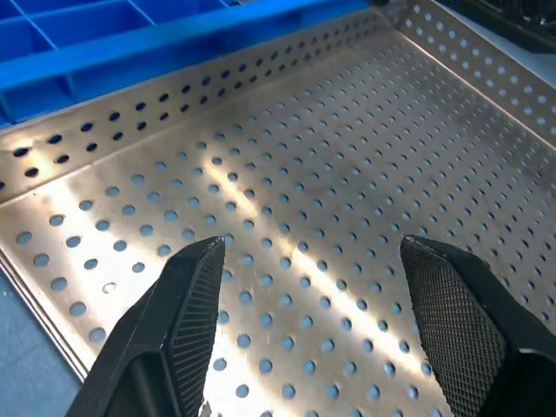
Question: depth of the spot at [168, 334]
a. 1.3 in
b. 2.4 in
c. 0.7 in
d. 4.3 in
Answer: b.

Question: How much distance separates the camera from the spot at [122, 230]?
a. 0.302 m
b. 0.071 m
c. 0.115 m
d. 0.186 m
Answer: d.

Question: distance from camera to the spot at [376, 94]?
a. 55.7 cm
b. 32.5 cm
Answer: b.

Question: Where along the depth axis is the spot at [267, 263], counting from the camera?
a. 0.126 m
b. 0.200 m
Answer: b.

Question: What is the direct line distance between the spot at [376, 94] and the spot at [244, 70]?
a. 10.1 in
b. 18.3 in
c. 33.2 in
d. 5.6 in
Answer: d.

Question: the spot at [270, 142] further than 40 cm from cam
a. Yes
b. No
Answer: b.

